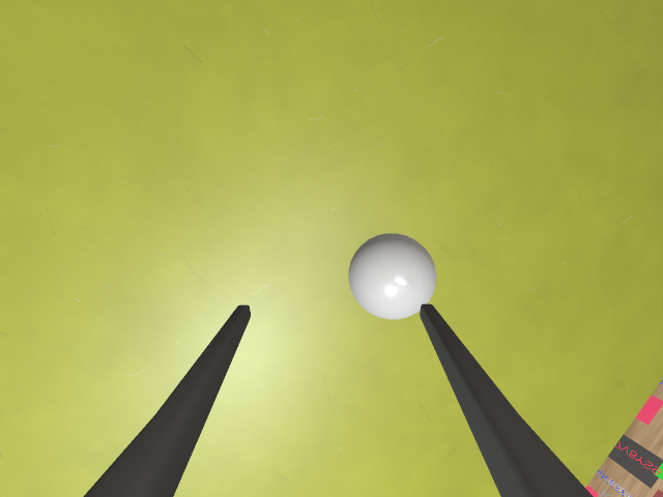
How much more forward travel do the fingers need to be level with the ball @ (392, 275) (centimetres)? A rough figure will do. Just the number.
4
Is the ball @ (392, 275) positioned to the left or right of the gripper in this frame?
right
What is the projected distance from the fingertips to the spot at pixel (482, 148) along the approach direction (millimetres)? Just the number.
149
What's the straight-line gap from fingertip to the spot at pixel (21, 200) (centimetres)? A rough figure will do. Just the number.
26
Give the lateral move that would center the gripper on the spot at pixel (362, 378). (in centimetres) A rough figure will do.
right: 3
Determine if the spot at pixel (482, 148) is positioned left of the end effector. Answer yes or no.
no
